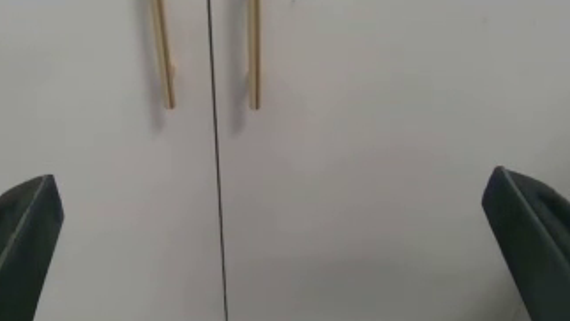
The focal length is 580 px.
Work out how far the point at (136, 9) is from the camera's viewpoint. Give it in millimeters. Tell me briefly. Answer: Looks like 496 millimeters.
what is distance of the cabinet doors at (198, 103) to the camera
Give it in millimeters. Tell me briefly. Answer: I'd say 559 millimeters.
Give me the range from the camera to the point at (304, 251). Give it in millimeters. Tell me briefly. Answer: I'd estimate 699 millimeters.
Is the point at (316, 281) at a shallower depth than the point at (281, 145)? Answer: No.
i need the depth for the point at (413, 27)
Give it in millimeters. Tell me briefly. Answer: About 523 millimeters from the camera.
